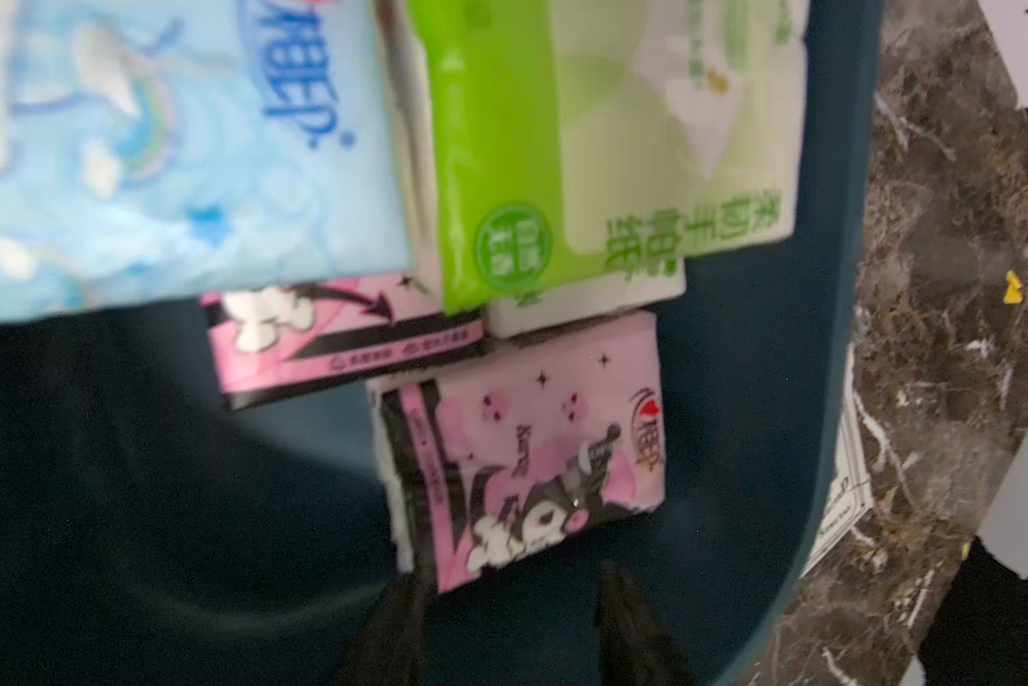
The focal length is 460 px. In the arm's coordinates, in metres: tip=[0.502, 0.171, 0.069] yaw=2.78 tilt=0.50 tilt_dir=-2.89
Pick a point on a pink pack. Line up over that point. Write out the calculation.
Pink pack: pixel (523, 467)
Going straight down, the gripper lands at: (485, 548)
Error right in the image: about 0.010 m
Error up in the image: about 0.017 m
Image right, in the arm's axes = (cos(yaw), sin(yaw)) = (cos(2.78), sin(2.78)) = (-0.935, 0.354)
Image up, in the arm's axes = (-sin(yaw), cos(yaw)) = (-0.354, -0.935)
Move = error right * image right + error up * image up = 0.010 * (-0.935, 0.354) + 0.017 * (-0.354, -0.935) = (-0.015, -0.012) m
Target = tip + move = (0.502, 0.171) + (-0.015, -0.012) = (0.487, 0.159) m
Length of the move = sqrt((-0.015)^2 + (-0.012)^2) = 0.019 m
Lined up before moving (within 0.02 m)? 0.019 < 0.02, so yes
